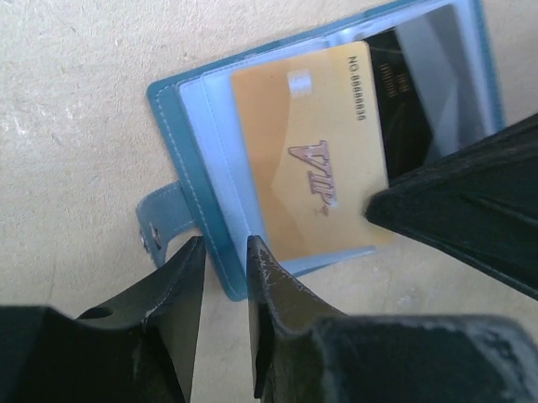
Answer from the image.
how far from the gold card at pixel (308,106) are the gripper tips right now

66 millimeters

